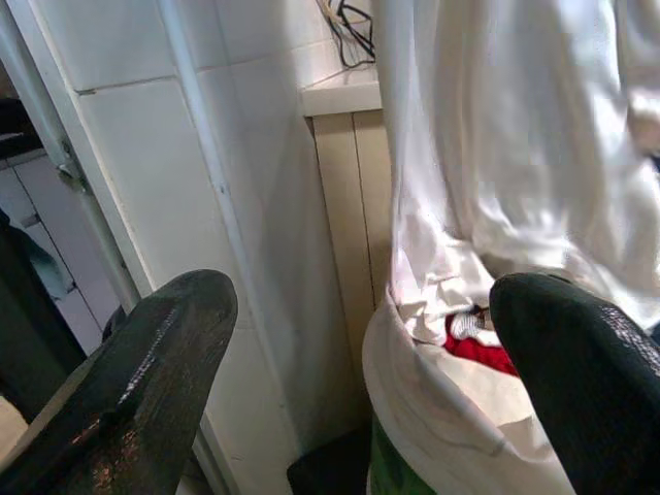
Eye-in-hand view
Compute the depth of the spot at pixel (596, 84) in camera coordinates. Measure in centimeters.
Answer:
25.8 centimeters
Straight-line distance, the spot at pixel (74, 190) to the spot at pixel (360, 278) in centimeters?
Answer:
42.5 centimeters
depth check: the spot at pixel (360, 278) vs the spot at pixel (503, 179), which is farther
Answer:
the spot at pixel (360, 278)
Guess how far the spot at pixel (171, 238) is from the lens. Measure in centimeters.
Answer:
46.7 centimeters
